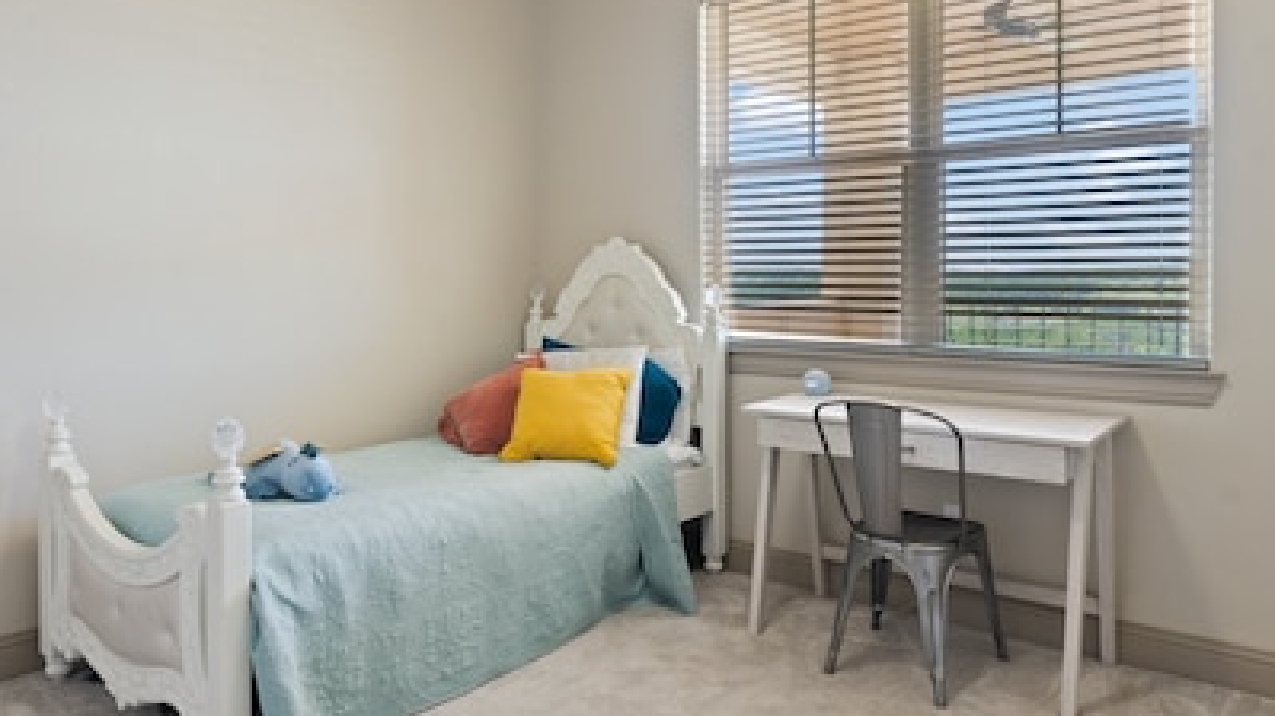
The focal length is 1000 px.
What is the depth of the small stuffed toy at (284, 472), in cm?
278.9
